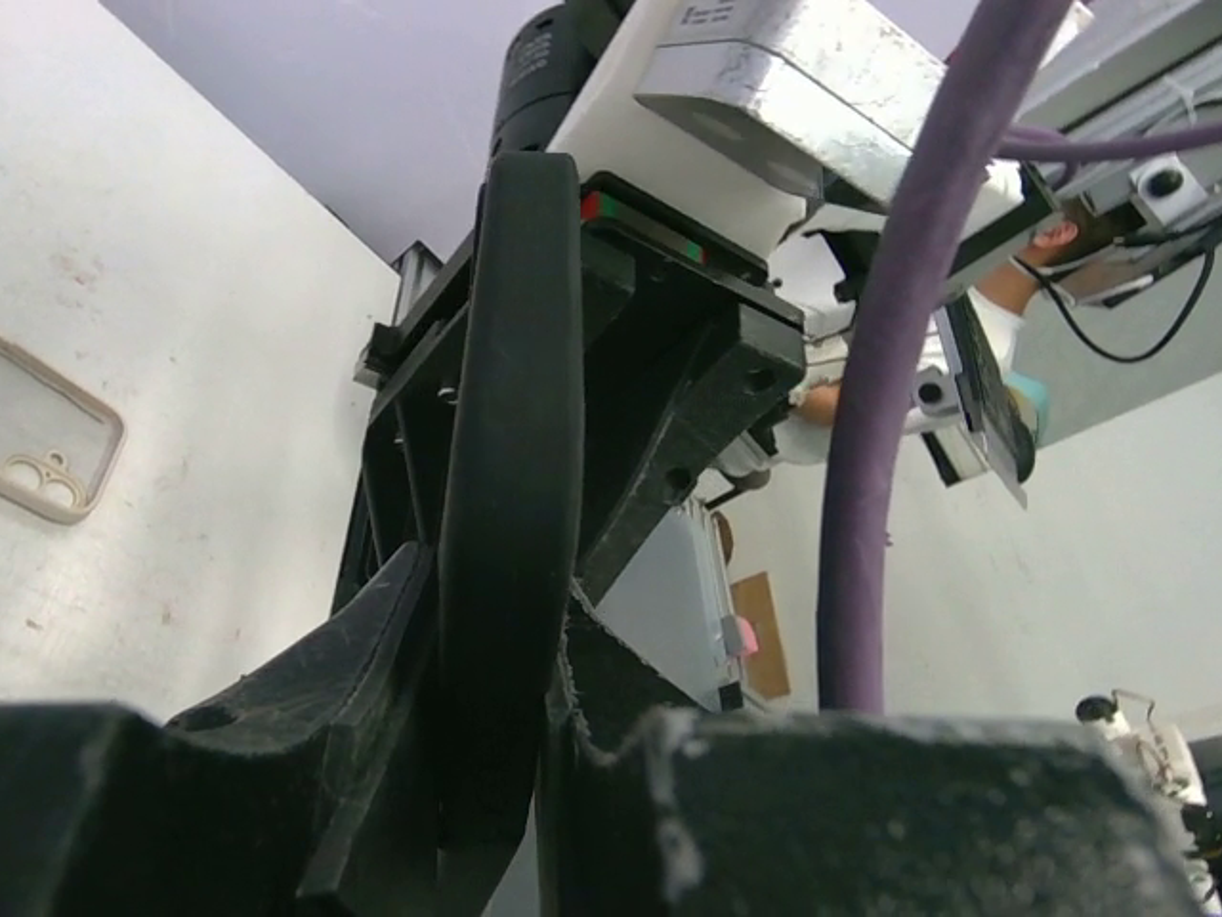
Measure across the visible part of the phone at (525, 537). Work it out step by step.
Physical size: about 1.3 cm
Opposite edges: (439, 527), (576, 544)
Size in the image = sqrt((576 - 439)^2 + (544 - 527)^2) = 138 px
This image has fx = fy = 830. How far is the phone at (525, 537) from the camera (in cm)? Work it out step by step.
Distance from the camera = focal length * physical size / size in the image = 830 * 1.3 / 138 = 7.8 cm
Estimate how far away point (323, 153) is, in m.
0.737
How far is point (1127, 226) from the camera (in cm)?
69.0
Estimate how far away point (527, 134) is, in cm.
22.3
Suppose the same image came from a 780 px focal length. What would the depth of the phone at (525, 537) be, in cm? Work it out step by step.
Distance from the camera = focal length * physical size / size in the image = 780 * 1.3 / 138 = 7.3 cm
